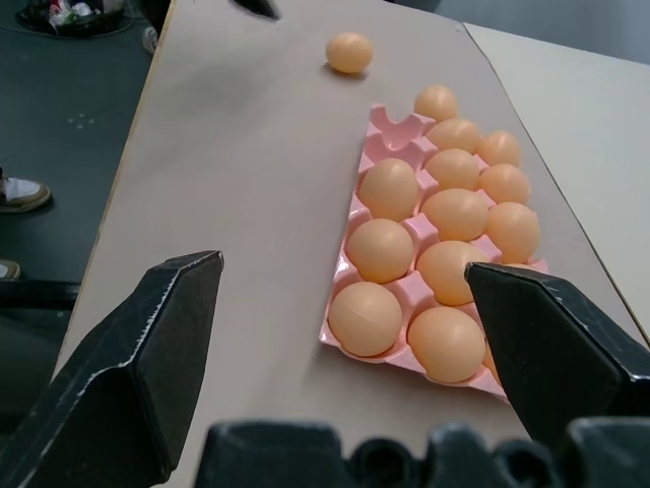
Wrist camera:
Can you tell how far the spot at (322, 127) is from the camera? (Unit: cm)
35.9 centimeters
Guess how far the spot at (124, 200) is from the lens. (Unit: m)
0.262 meters
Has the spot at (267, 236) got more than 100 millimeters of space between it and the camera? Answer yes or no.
yes
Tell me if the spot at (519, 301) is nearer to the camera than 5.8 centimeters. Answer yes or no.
no
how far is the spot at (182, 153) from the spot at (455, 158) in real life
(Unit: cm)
20.3 centimeters
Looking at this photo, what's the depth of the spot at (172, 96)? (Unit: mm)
339 millimeters
